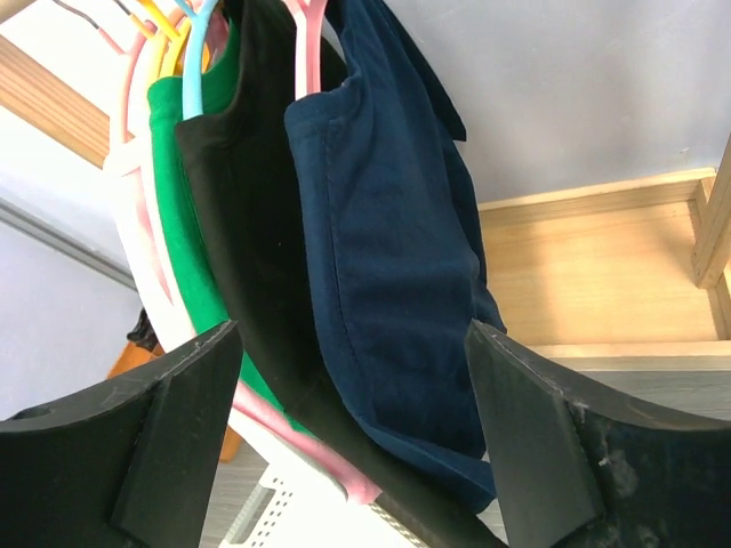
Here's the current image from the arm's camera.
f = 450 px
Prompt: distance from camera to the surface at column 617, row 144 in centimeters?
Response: 57.8

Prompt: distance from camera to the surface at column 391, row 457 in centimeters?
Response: 24.8

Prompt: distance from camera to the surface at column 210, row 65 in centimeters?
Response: 30.7

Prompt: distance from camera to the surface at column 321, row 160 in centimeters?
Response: 20.7

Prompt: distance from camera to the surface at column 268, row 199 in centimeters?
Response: 25.7

